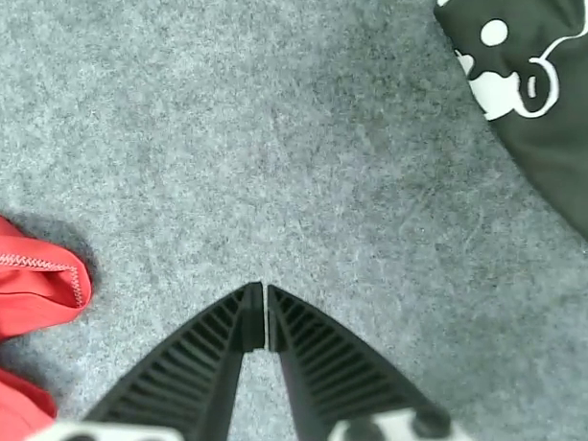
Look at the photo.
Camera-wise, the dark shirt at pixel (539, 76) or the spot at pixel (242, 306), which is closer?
The spot at pixel (242, 306).

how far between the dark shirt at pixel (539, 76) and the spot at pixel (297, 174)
Approximately 5.0 inches.

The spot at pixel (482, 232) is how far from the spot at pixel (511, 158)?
Approximately 1.6 inches.

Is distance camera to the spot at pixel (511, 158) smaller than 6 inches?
No.

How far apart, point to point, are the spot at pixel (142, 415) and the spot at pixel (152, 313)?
Approximately 6.9 inches.

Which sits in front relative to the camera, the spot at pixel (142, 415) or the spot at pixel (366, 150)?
The spot at pixel (142, 415).

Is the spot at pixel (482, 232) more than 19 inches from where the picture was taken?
No.

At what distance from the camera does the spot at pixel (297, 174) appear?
Approximately 9.1 inches.

